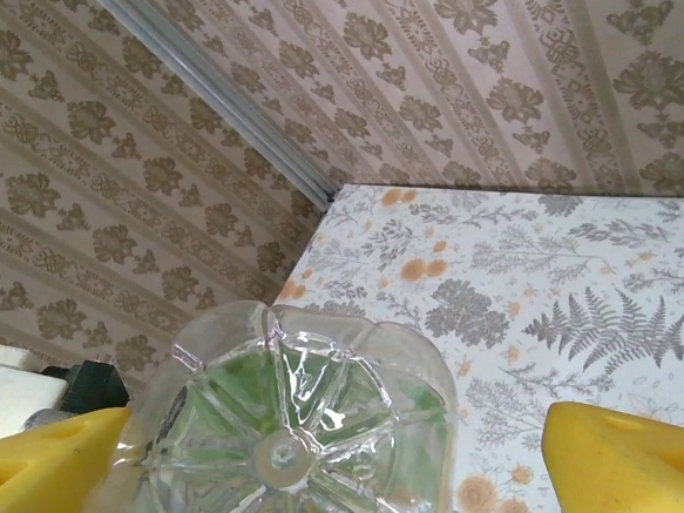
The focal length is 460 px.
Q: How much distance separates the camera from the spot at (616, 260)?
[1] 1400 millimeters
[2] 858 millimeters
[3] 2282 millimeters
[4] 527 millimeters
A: 4
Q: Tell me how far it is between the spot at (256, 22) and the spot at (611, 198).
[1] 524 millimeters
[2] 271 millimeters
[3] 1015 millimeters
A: 1
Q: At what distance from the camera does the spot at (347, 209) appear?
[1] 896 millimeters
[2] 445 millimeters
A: 1
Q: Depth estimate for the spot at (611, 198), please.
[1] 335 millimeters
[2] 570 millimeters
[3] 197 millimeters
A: 2
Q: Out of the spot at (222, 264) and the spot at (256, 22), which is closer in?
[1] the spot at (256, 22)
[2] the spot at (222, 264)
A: 1
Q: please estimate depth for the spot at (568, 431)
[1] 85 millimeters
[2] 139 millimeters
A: 1
